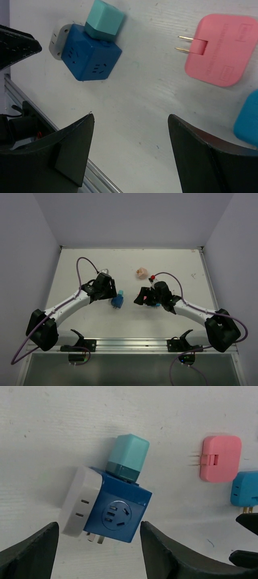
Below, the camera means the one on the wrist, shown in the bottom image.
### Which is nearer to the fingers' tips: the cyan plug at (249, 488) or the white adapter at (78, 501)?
white adapter

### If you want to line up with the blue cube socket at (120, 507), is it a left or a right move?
right

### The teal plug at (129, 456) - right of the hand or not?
Yes

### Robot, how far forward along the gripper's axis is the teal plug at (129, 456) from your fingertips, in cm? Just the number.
7

